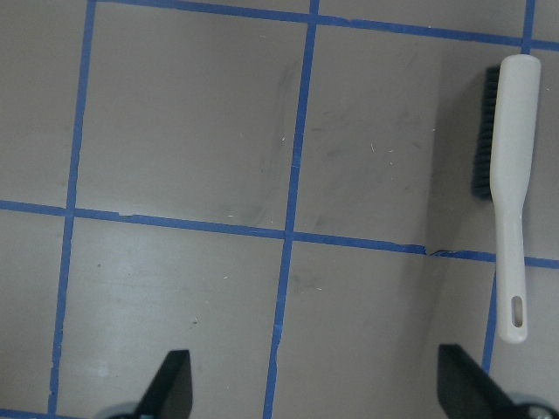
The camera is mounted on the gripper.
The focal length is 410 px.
<question>In image space from the wrist cam, does the gripper go up or down toward the brush handle seen at (519, 74)? Answer in a sentence.</question>
<answer>It's up.</answer>
<question>What lateral offset do the fingertips have to make up to be aligned with the brush handle seen at (519, 74)? Round it. Tell me briefly.</question>
<answer>22 centimetres right.</answer>
